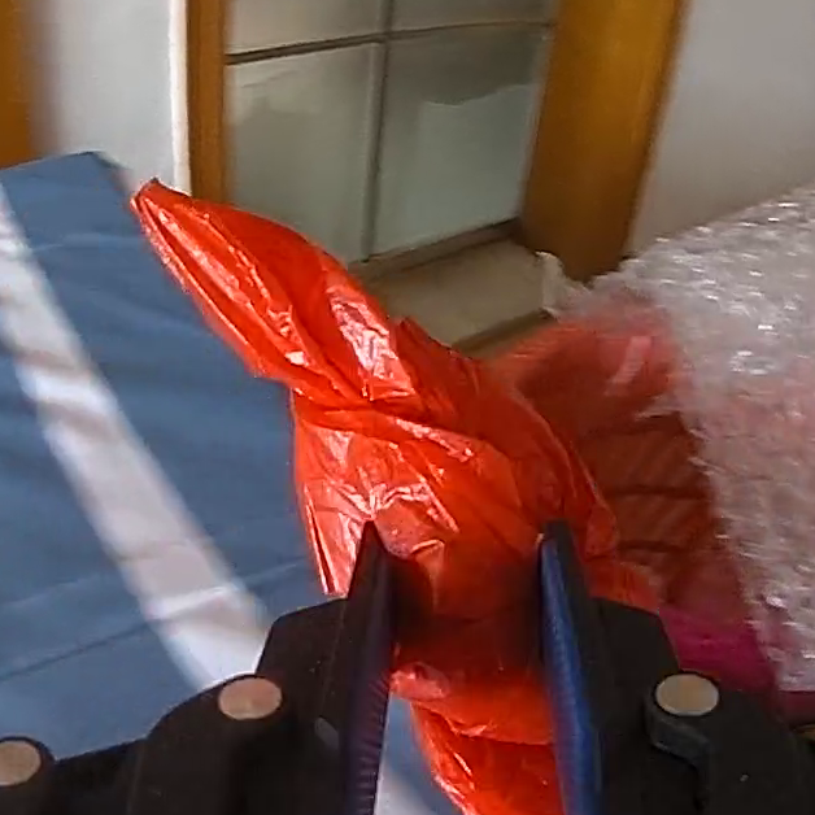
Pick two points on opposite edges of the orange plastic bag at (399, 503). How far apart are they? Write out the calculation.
True size ≈ 4.2 cm
Endpoints: (315, 553), (542, 420)
Size in the image = √((542 − 315)² + (553 − 420)²) = 263 px
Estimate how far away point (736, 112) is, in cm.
181.4
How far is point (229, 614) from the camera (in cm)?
23.0
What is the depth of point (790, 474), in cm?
16.9
